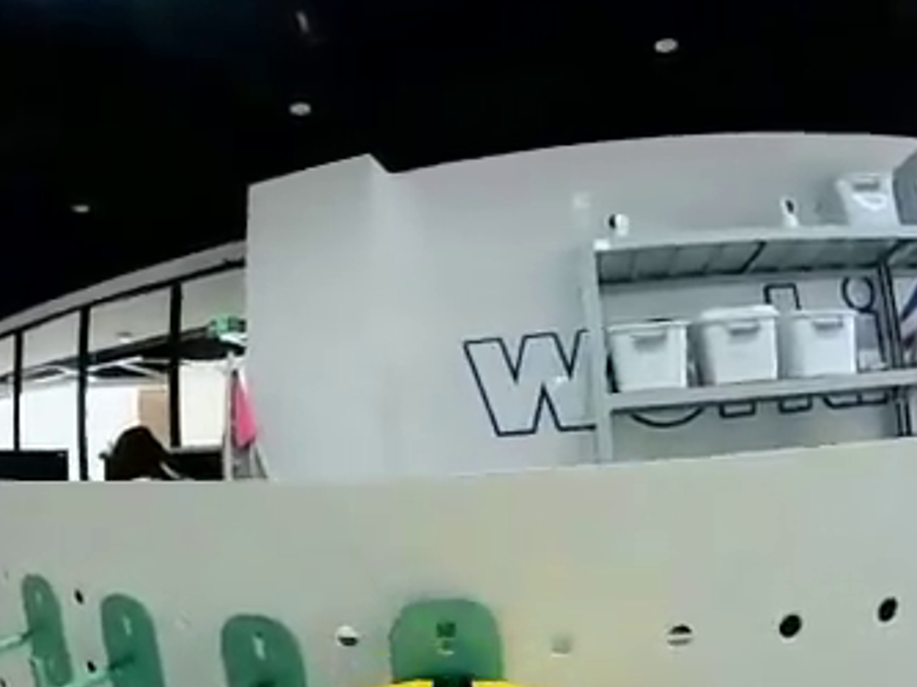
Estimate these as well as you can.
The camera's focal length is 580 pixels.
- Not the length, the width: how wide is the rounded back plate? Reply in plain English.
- Edge to edge, the rounded back plate spans 2.5cm.
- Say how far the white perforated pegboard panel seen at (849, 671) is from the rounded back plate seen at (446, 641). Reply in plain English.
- The Euclidean distance from the white perforated pegboard panel to the rounded back plate measures 9.6cm.
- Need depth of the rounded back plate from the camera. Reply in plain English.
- The rounded back plate sits 12.1cm from the camera.
